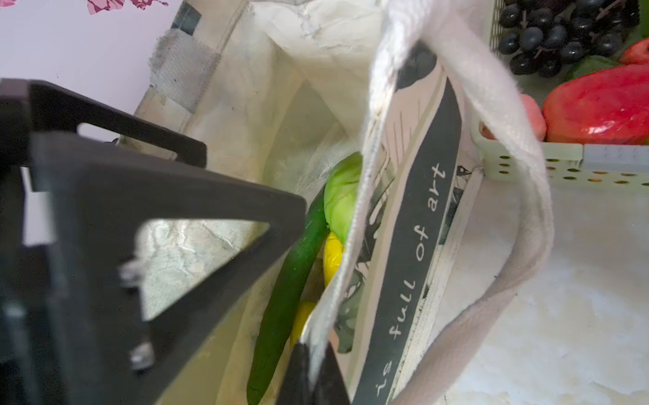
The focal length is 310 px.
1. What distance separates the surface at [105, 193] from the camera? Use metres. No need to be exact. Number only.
0.06
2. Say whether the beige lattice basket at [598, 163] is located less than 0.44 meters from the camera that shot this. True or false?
true
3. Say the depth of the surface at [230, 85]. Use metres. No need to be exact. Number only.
0.20
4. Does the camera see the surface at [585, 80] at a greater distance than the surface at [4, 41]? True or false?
false
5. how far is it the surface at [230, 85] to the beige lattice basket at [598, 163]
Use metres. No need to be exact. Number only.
0.24
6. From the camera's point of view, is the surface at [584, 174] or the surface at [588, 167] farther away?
surface at [584, 174]
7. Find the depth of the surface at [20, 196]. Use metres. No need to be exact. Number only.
0.09
